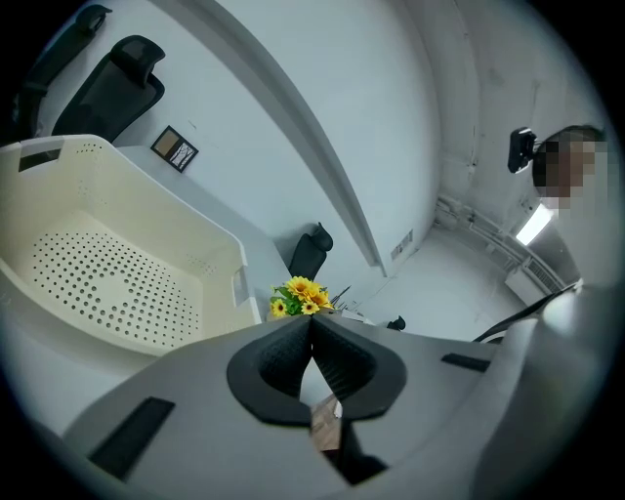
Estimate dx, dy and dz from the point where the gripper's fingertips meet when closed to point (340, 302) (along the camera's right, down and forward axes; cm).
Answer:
(47.6, 87.2, 219.1)

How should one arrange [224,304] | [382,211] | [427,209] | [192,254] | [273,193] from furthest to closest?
[427,209] → [382,211] → [273,193] → [192,254] → [224,304]

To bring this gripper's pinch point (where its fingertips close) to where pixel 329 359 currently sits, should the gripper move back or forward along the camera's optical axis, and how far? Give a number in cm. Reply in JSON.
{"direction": "back", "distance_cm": 2.7}

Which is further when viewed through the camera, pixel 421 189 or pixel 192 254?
pixel 421 189

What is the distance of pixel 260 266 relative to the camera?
0.601 m

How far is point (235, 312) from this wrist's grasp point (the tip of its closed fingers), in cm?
13.6

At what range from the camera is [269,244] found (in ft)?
3.010

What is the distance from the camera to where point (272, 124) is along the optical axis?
2.179 feet

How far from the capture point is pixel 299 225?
1.132 metres

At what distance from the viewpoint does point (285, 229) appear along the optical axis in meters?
1.093

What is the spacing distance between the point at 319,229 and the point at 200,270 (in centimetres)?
93.0

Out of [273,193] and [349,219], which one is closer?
[273,193]

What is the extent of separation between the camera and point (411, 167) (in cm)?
119.9

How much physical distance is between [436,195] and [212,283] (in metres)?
2.789

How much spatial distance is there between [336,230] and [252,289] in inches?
48.11

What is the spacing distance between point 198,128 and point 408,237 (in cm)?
260.2

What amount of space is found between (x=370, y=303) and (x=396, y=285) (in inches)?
22.43

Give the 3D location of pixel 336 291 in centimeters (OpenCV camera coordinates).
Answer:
(37.1, 66.2, 206.4)

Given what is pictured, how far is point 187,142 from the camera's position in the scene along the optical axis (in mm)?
507

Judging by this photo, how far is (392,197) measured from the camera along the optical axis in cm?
128.6

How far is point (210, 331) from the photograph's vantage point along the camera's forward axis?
18.8 cm

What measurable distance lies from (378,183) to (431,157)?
3.267 feet

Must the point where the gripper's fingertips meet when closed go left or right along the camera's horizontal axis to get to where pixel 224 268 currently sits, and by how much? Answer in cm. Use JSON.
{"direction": "left", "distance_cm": 17.3}

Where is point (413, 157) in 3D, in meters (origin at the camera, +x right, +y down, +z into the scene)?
(0.998, -0.857, 1.136)

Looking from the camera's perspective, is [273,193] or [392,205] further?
[392,205]

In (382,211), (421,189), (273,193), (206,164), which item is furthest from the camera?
(421,189)

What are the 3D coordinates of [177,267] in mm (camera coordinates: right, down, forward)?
(-275, 44, 242)
